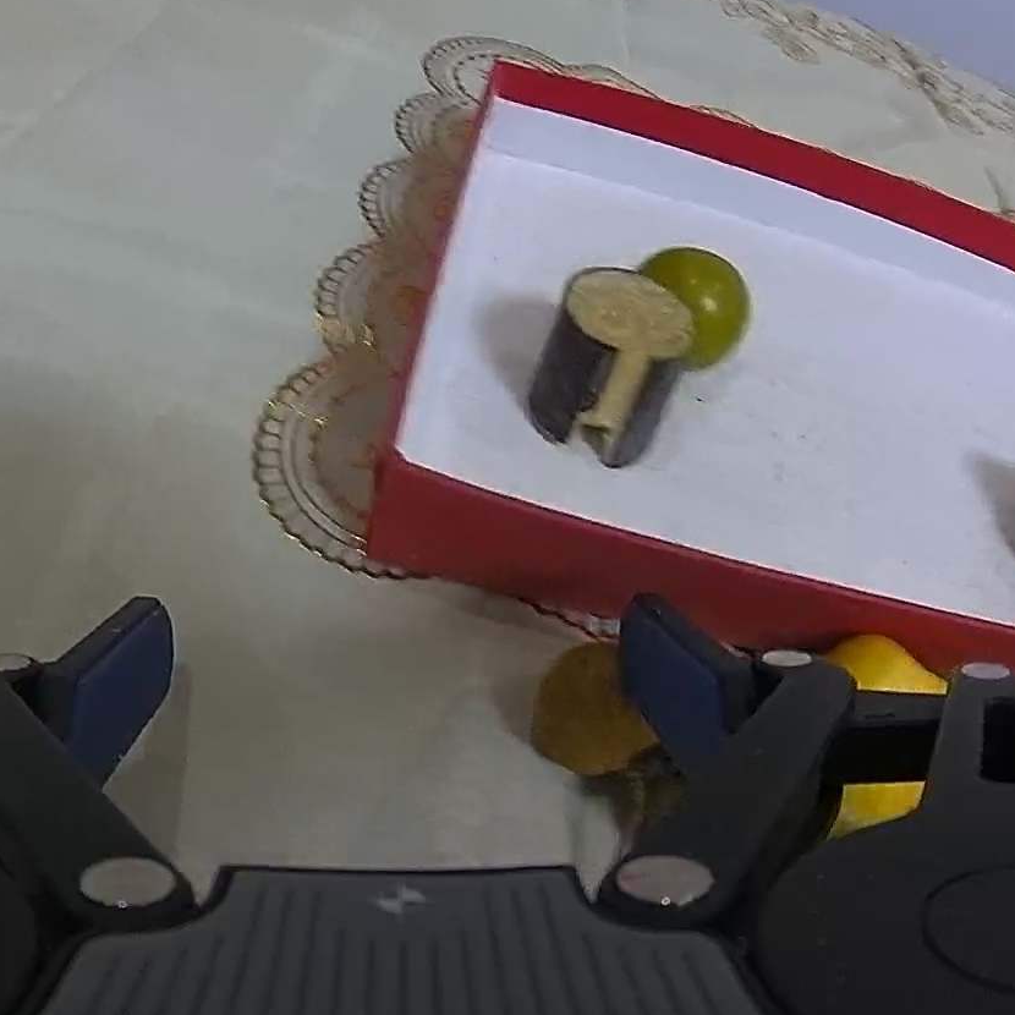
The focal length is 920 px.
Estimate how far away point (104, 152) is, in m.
0.282
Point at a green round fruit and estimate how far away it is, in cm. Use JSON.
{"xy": [708, 284], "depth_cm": 22.9}
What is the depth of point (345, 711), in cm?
16.9
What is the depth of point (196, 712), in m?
0.163
